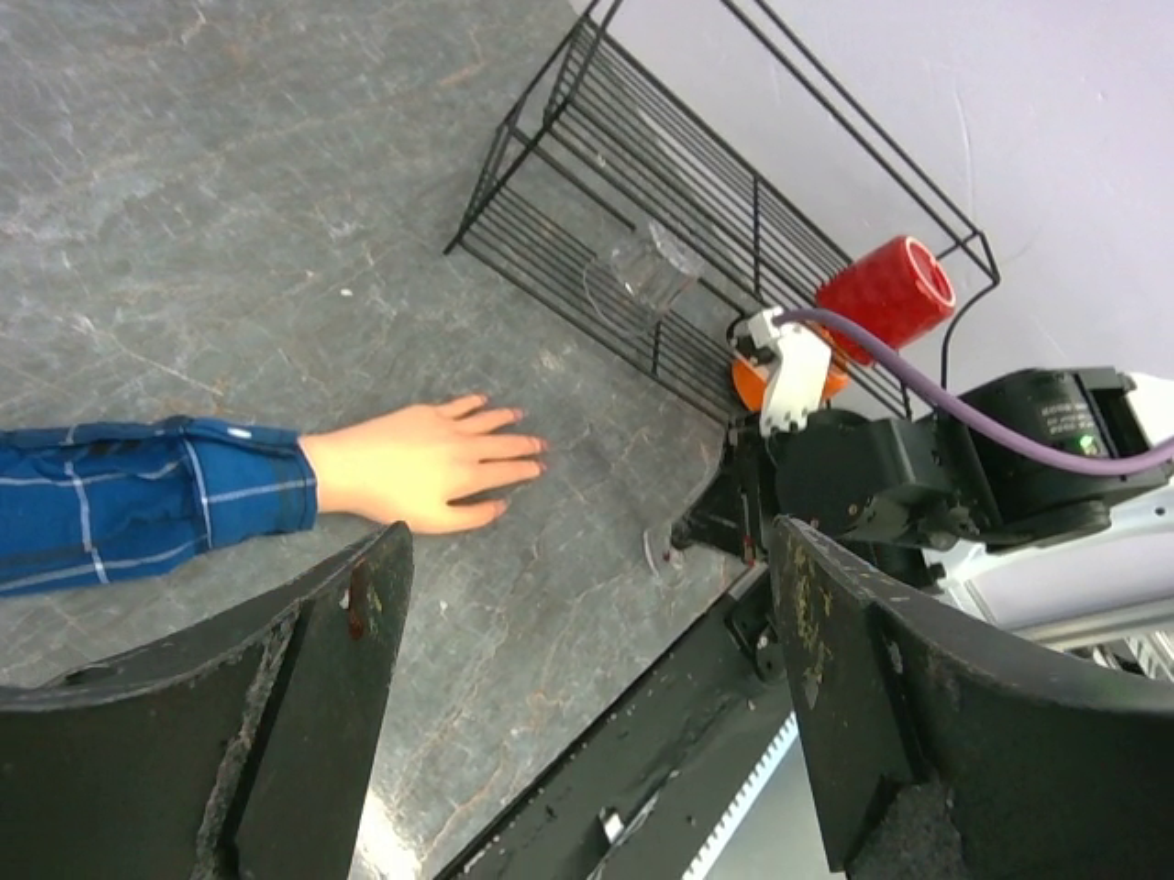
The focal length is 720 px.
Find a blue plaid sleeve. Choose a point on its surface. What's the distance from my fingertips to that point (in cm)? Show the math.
Where the fingertips would meet: at (589, 532), depth ≈ 14.9 cm
Blue plaid sleeve: at (103, 503), depth ≈ 34.1 cm
Ahead = object depth - fingertip depth = 34.1 - 14.9 = 19.2 cm
Right of the fingertips ≈ -23.5 cm
Down from the fingertips ≈ 1.1 cm
Total distance = √(ahead² + right² + down²) = √(19.2² + (-23.5)² + 1.1²) = 30.4 cm
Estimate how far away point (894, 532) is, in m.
0.376
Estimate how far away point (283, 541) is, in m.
0.420
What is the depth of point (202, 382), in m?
0.430
